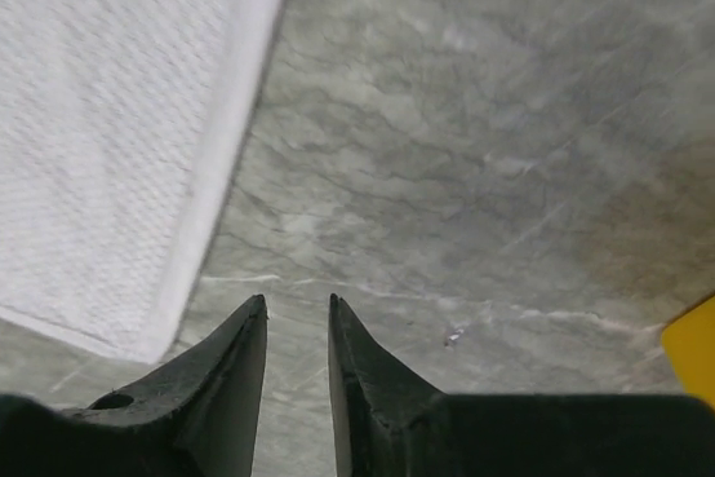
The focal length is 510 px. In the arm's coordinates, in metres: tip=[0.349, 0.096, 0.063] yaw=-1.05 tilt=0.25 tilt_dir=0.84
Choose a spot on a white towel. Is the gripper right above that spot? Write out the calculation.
White towel: pixel (75, 76)
Spot straight below the gripper: (311, 212)
Error right in the image ~ -0.076 m
Error up in the image ~ 0.050 m
Image right, in the arm's axes = (cos(yaw), sin(yaw)) = (cos(-1.05), sin(-1.05)) = (0.498, -0.867)
Image up, in the arm's axes = (-sin(yaw), cos(yaw)) = (0.867, 0.498)
Move = error right * image right + error up * image up = -0.076 * (0.498, -0.867) + 0.050 * (0.867, 0.498) = (0.006, 0.091) m
New position = tip + move = (0.349, 0.096) + (0.006, 0.091) = (0.355, 0.187) m
Distance to move = sqrt(0.006**2 + 0.091**2) = 0.091 m
Lined up (within 0.02 m)? 0.091 >= 0.02, so no
